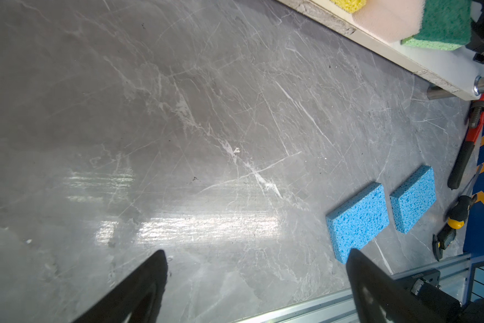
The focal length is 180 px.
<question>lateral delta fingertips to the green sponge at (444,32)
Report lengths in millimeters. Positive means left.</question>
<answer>-211</answer>
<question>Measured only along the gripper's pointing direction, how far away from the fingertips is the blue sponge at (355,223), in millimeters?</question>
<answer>147</answer>
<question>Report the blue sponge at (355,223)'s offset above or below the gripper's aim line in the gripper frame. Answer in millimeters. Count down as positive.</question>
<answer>129</answer>
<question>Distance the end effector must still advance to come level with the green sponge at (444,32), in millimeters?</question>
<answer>181</answer>
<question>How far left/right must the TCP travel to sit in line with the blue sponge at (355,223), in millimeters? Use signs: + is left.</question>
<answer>-149</answer>
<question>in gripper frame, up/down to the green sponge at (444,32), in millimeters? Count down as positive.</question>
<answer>-109</answer>
